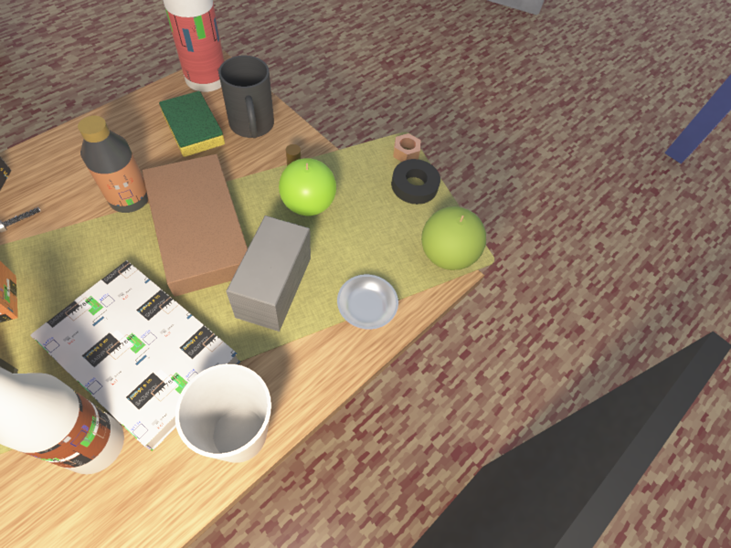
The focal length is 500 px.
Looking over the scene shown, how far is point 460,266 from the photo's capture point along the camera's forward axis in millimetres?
626

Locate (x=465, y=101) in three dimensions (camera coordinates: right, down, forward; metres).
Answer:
(0.351, -0.604, 1.738)

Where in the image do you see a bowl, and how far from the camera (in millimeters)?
(367, 301), 627 millimeters

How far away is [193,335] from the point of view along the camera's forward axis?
56.2cm

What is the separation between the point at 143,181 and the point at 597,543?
3.713 ft

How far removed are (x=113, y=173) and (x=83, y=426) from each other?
0.314 m

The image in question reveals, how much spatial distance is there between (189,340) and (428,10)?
1886 millimetres

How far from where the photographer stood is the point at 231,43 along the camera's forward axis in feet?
5.886

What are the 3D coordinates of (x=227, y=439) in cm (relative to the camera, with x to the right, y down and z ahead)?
(-14.9, 17.8, 53.2)

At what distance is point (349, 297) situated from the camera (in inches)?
24.67

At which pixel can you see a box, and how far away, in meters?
(195, 224), 0.628 meters

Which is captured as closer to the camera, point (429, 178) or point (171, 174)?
point (171, 174)

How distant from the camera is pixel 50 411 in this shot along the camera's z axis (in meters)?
0.391

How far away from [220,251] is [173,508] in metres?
0.287

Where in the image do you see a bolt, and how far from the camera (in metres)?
[17,218], 0.642 metres

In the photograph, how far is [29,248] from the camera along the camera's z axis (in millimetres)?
630

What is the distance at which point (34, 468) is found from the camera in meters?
0.506

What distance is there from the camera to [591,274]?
141.2cm

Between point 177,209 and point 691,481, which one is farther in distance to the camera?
point 691,481

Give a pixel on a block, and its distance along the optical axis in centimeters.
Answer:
[270, 273], 55.9 centimeters

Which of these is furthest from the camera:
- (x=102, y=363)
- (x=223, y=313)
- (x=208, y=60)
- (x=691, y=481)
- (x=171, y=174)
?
(x=691, y=481)
